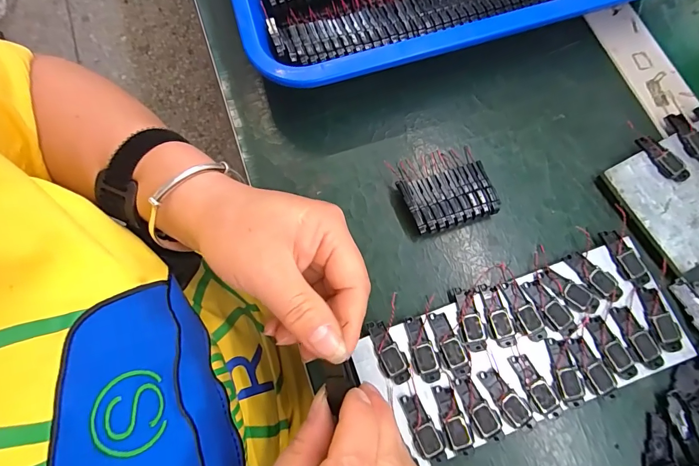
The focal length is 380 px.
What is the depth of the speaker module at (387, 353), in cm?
23.4
